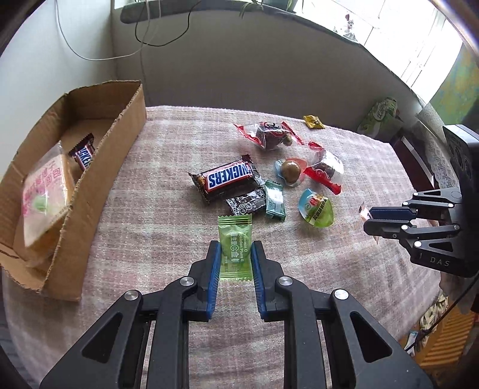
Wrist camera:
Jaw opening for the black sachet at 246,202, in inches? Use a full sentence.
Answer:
Measured across, the black sachet at 246,202 comes to 0.8 inches.
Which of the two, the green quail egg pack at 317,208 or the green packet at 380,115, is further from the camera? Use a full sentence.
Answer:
Ranking the green quail egg pack at 317,208 and the green packet at 380,115 by depth, the farther comes out as the green packet.
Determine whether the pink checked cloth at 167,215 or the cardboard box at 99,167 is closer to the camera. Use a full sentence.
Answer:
From the camera's viewpoint, the closer of the pink checked cloth at 167,215 and the cardboard box at 99,167 is the cardboard box.
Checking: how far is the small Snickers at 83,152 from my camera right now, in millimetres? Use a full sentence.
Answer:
The small Snickers at 83,152 lies at roughly 158 millimetres from the camera.
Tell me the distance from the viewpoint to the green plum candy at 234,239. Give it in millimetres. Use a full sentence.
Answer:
From the lens, the green plum candy at 234,239 is about 123 millimetres away.
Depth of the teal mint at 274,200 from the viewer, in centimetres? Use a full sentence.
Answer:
The distance between the lens and the teal mint at 274,200 is 19.5 centimetres.
